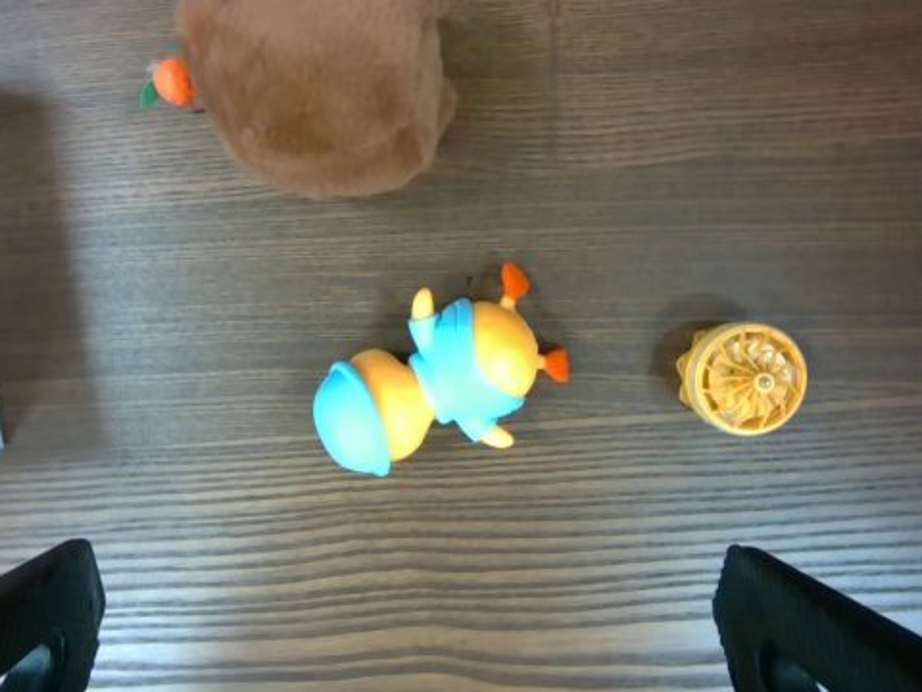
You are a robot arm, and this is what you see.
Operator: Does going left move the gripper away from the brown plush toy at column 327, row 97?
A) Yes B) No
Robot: B) No
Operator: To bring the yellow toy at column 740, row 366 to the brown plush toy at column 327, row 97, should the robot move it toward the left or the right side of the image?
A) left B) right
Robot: A) left
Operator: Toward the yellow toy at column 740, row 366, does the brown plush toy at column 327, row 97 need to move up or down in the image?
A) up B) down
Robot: B) down
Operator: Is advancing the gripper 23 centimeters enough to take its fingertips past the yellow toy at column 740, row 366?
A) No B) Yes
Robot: B) Yes
